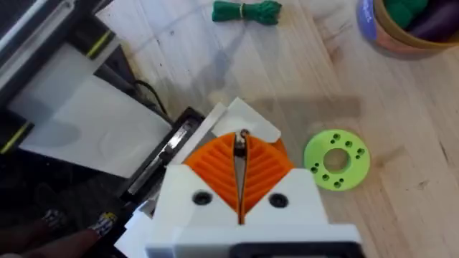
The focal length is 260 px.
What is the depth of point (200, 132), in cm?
22.0
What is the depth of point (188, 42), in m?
0.409
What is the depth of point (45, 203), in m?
1.256
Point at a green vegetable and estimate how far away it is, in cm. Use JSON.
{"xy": [247, 11], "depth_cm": 37.5}
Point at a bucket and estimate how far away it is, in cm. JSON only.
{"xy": [401, 32], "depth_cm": 29.0}
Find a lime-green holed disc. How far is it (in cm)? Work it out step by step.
Position in the image: (337, 159)
Edges: (304, 160), (369, 160)
Span in the image = 369 - 304 = 65 px
Actual span ≈ 8.9 cm
Depth = focal length * actual span / span in the image = 260 * 8.9 / 65 = 35.6 cm
